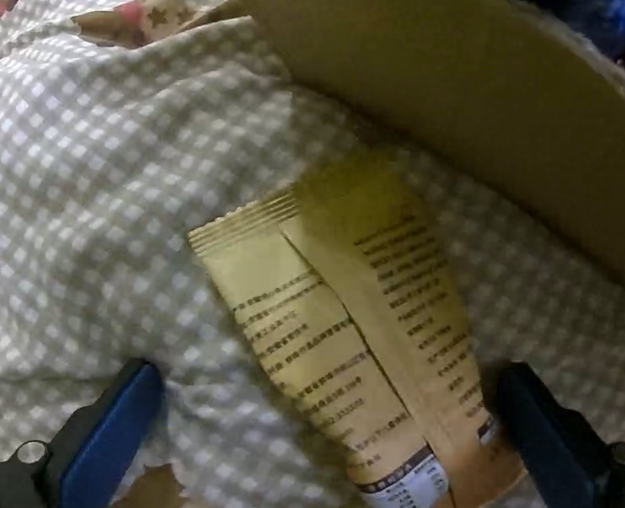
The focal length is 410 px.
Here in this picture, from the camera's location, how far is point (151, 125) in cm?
11.1

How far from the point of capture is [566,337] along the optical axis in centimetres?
9.5

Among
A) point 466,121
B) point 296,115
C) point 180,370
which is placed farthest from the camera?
point 296,115

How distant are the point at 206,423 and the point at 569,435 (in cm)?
8.1

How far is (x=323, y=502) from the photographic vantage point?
0.087 m

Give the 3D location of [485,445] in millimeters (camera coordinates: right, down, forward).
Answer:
(42, 48, 89)

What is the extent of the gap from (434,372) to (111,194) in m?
0.095

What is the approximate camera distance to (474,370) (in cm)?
9.3

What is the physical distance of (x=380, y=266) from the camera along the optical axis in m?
0.096

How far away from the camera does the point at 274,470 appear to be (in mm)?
89

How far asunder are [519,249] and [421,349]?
0.040m

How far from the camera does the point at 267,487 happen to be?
3.46 inches

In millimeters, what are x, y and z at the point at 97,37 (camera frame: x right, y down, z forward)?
(-84, -83, 128)

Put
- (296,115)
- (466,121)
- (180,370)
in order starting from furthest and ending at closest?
(296,115) → (180,370) → (466,121)

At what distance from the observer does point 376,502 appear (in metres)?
0.082

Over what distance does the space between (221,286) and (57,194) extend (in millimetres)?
57

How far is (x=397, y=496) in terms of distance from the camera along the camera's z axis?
8.1 cm

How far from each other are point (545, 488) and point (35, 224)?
0.144 meters

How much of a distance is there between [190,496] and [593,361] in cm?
11.3

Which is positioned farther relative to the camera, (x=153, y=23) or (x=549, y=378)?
(x=153, y=23)

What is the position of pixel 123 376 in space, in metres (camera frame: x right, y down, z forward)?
(-0.044, 0.028, 0.086)

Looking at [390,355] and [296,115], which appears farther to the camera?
[296,115]
